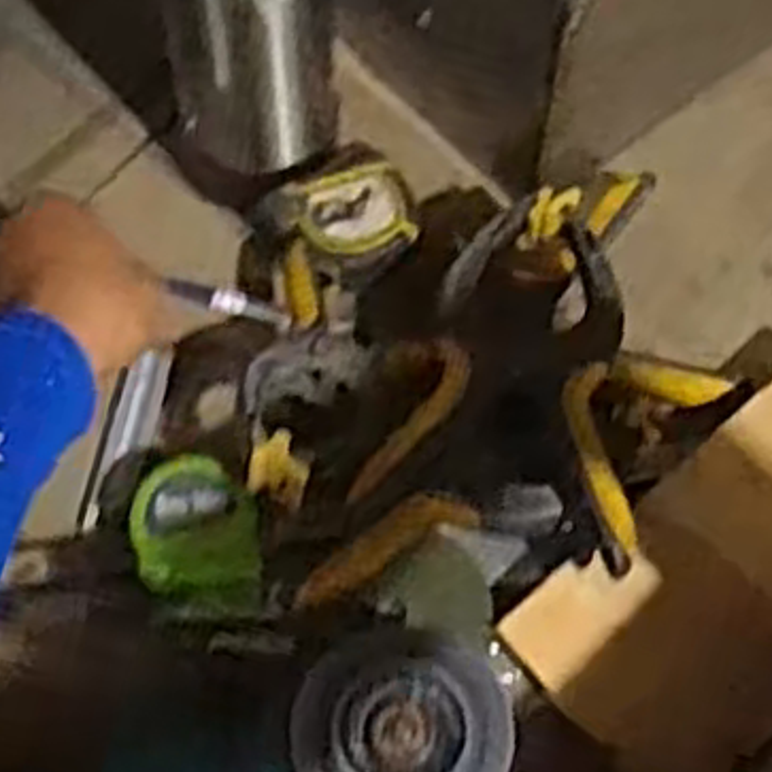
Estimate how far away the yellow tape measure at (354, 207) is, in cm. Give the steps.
Opposite edges: (280, 235), (397, 167)
Actual size ≈ 7.8 cm
Size in the image = √((397 − 280)² + (235 − 167)²) = 135 px
Focal length ≈ 1370 px
Distance = focal length × actual size / size in the image = 1370 × 7.8 / 135 = 79.2 cm
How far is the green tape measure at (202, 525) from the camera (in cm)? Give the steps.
Opposite edges: (194, 453), (194, 616)
Actual size ≈ 8.5 cm
Size in the image = 616 − 453 = 163 px
Distance = focal length × actual size / size in the image = 1370 × 8.5 / 163 = 71.4 cm
